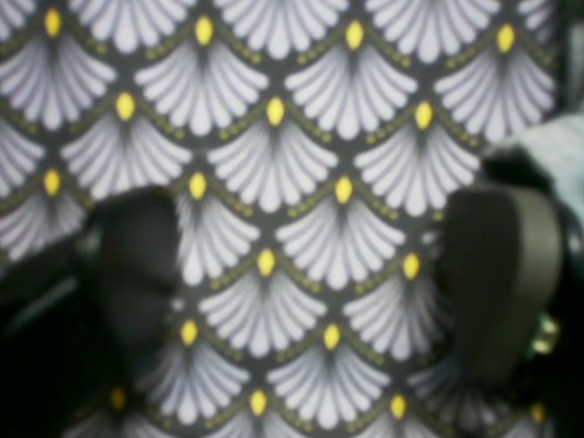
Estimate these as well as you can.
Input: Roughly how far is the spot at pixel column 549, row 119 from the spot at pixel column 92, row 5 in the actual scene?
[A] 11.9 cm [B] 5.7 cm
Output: A
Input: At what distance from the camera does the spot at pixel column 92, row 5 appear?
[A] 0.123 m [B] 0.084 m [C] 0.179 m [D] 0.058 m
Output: A
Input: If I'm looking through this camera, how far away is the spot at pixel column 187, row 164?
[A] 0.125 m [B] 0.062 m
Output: A
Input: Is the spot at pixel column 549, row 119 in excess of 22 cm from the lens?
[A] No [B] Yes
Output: A
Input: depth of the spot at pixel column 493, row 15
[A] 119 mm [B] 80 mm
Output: A
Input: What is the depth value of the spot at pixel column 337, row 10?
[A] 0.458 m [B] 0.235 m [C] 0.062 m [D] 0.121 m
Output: D
